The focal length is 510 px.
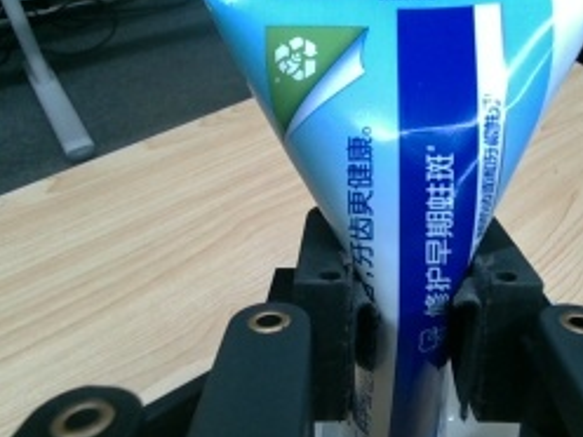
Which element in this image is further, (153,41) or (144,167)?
(153,41)

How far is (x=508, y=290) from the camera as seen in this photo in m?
0.073

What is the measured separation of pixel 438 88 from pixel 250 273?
0.257 metres

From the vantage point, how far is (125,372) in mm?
281

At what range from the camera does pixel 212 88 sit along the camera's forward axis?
1546 mm

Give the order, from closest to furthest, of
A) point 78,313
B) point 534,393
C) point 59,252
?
1. point 534,393
2. point 78,313
3. point 59,252

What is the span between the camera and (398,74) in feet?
0.242

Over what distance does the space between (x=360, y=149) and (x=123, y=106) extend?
152.0 cm

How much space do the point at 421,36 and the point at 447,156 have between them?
18 millimetres

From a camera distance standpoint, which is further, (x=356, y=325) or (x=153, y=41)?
(x=153, y=41)

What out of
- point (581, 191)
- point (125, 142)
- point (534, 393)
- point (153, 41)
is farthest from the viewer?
point (153, 41)

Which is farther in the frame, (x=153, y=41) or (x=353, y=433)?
(x=153, y=41)

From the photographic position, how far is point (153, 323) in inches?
11.82

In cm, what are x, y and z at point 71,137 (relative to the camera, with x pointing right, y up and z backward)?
(-55.0, 20.5, -134.9)

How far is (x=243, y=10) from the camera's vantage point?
0.076 metres

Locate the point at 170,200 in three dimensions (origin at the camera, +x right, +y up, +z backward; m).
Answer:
(-0.082, 0.012, -0.362)

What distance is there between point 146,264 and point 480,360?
278mm

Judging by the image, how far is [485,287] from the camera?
2.97 inches

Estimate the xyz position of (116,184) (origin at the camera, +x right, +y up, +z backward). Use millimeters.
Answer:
(-122, 24, -373)

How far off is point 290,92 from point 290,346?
0.122 ft

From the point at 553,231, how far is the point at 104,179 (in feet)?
1.040

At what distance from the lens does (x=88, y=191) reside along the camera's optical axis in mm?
369

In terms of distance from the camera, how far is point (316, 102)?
0.077 metres
